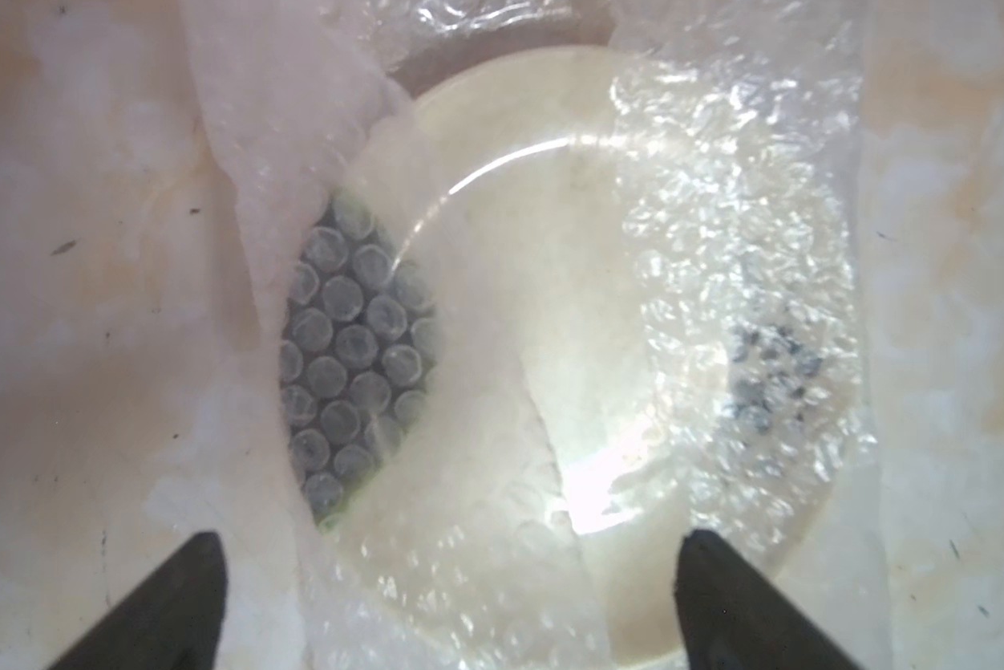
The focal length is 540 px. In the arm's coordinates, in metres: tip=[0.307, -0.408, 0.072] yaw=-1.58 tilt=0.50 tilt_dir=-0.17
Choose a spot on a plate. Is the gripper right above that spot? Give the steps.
Plate: pixel (506, 281)
Spot straight below the gripper: (432, 455)
Gap right in the image ≈ 0.021 m
Gap up in the image ≈ 0.045 m
Image right, in the arm's axes = (cos(yaw), sin(yaw)) = (cos(-1.58), sin(-1.58)) = (-0.009, -1.000)
Image up, in the arm's axes = (-sin(yaw), cos(yaw)) = (1.000, -0.009)
Move = gap right × image right + gap up × image up = 0.021 × (-0.009, -1.000) + 0.045 × (1.000, -0.009) = (0.045, -0.021) m
Target = tip + move = (0.307, -0.408) + (0.045, -0.021) = (0.352, -0.429) m
Distance to move = √(0.045² + (-0.021)²) = 0.050 m
Lined up (within 0.02 m)? 0.050 ≥ 0.02, so no
